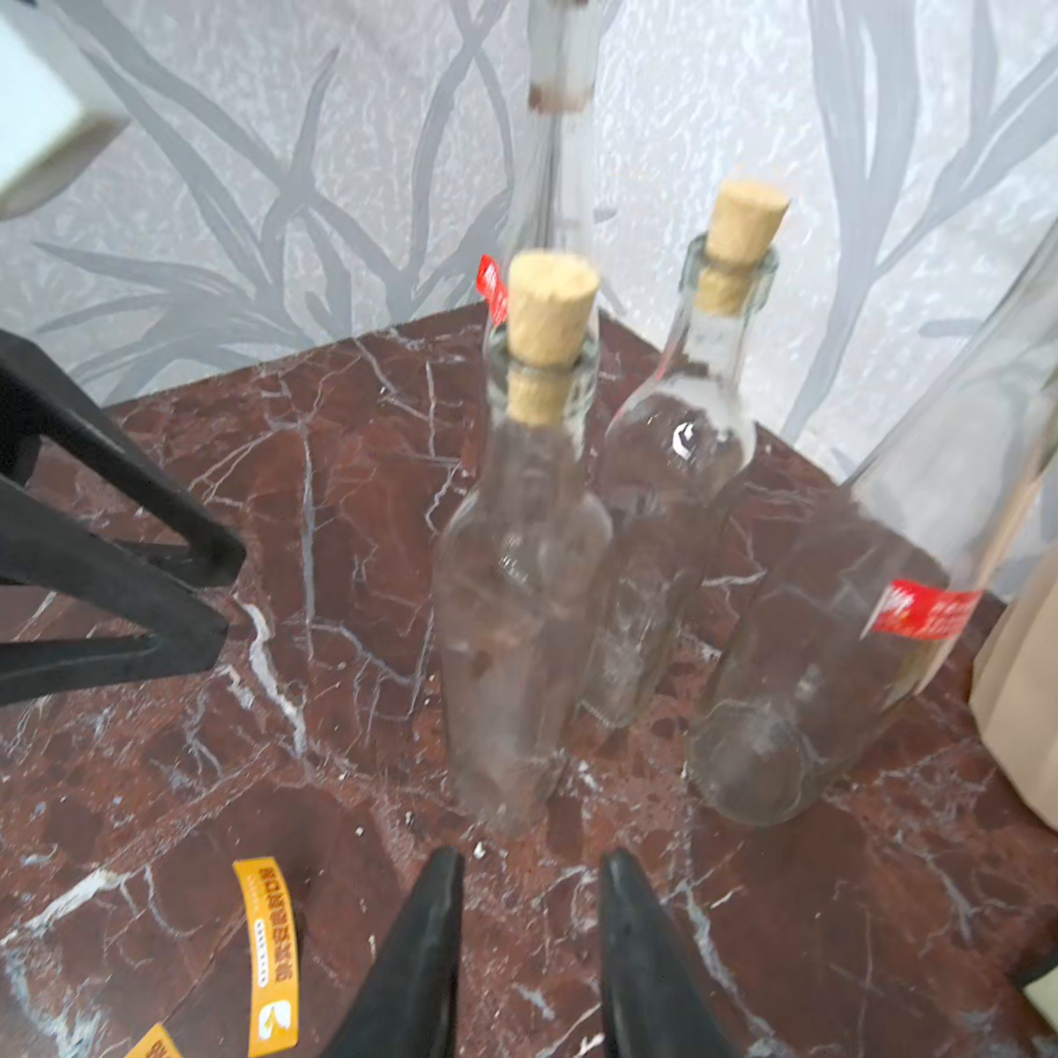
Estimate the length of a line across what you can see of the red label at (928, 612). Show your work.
True size: about 3.3 cm
Edge pixels: (878, 605), (969, 618)
Size in the image = sqrt((969 - 878)^2 + (618 - 605)^2) = 92 px
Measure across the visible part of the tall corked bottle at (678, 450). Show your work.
True size: about 5.5 cm
Edge pixels: (612, 423), (738, 475)
Size in the image = sqrt((738 - 612)^2 + (475 - 423)^2) = 136 px
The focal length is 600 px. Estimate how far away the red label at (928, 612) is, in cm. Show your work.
Distance = focal length * true size / size in the image = 600 * 3.3 / 92 = 21.5 cm
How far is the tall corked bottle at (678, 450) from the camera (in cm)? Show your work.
Distance = focal length * true size / size in the image = 600 * 5.5 / 136 = 24.3 cm
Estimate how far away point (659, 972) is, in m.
0.067
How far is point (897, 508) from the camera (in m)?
0.200
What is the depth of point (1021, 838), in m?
0.336
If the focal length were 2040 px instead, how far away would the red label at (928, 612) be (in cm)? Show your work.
Distance = focal length * true size / size in the image = 2040 * 3.3 / 92 = 73.2 cm
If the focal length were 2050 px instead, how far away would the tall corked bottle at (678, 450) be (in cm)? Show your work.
Distance = focal length * true size / size in the image = 2050 * 5.5 / 136 = 82.9 cm
